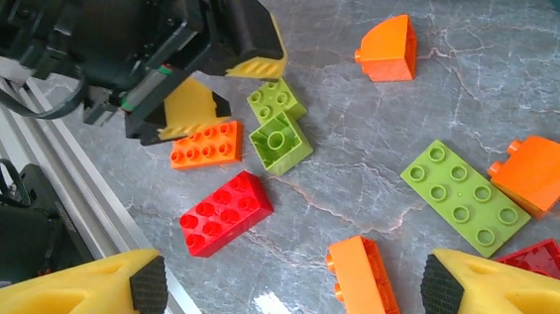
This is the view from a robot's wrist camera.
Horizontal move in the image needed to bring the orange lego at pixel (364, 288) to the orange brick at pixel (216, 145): left.
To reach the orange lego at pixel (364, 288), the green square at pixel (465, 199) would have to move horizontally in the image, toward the left.
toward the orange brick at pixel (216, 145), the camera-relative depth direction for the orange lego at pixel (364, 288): farther
